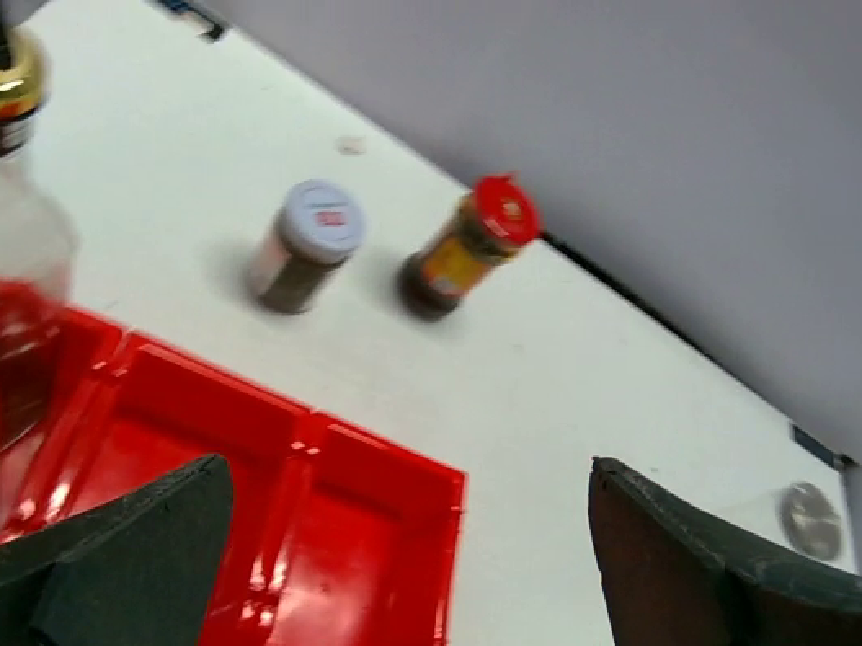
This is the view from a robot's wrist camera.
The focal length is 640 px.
Along its longest axis, the jar @ (x=317, y=232) measures 10.8 cm.
In this image, the depth of the jar @ (x=317, y=232) is roughly 45.2 cm.
Measured from the camera, the red tray @ (x=324, y=628) is 43.7 cm away.
The real-world distance between the red tray @ (x=324, y=628) and the jar @ (x=317, y=232) is approximately 27.5 cm.
Width-wise, the jar @ (x=317, y=232) comes in at 5.7 cm.
